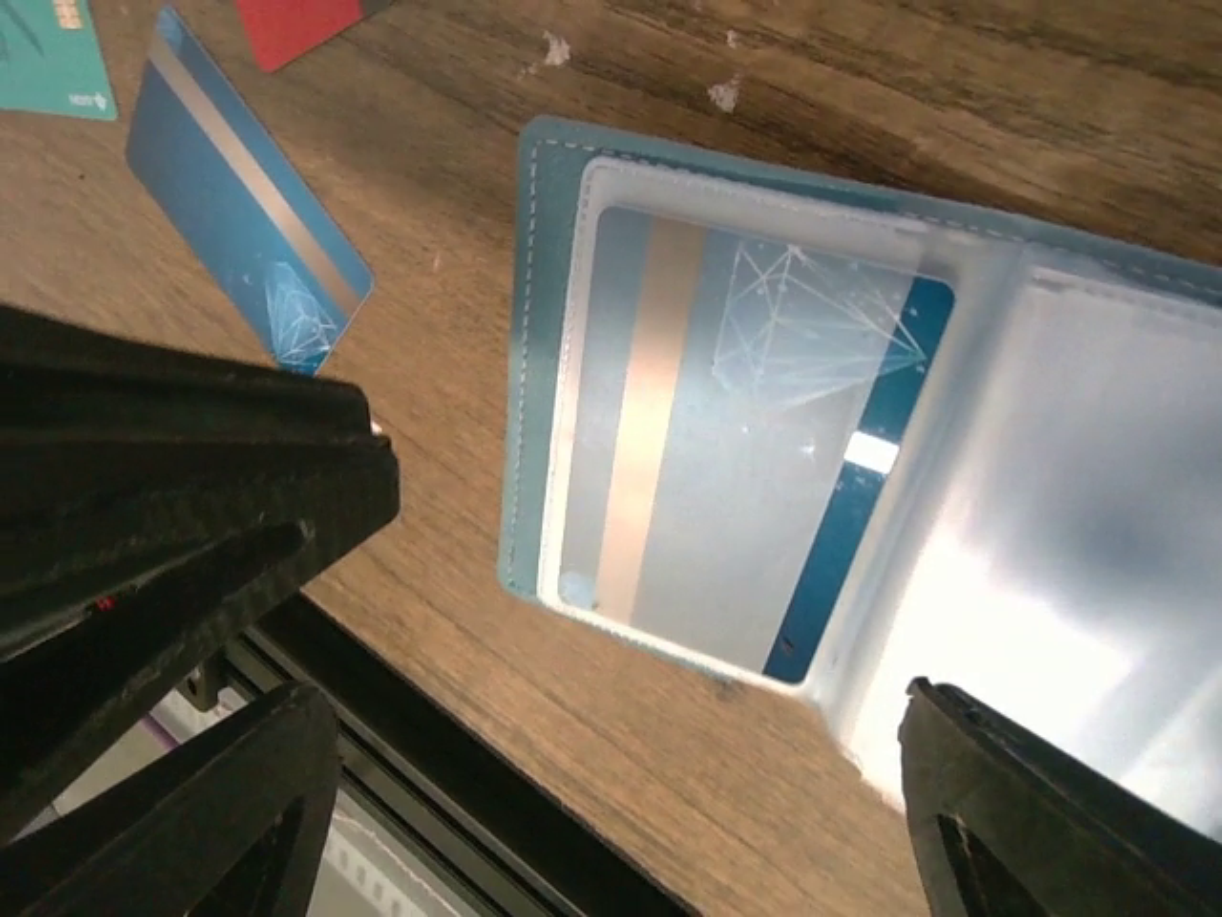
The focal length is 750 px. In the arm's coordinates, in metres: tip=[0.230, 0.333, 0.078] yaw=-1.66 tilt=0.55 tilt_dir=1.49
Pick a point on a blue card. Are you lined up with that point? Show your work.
Blue card: pixel (201, 153)
Where the gripper would land: (768, 546)
Gap right in the image ≈ -0.165 m
Gap up in the image ≈ 0.062 m
Image right, in the arm's axes = (cos(yaw), sin(yaw)) = (cos(-1.66), sin(-1.66)) = (-0.089, -0.996)
Image up, in the arm's axes = (-sin(yaw), cos(yaw)) = (0.996, -0.089)
Move = gap right × image right + gap up × image up = -0.165 × (-0.089, -0.996) + 0.062 × (0.996, -0.089) = (0.076, 0.159) m
Goal = tip + move = (0.230, 0.333) + (0.076, 0.159) = (0.306, 0.492) m
Length of the move = √(0.076² + 0.159²) = 0.176 m
Lined up (within 0.02 m)? 0.176 ≥ 0.02, so no
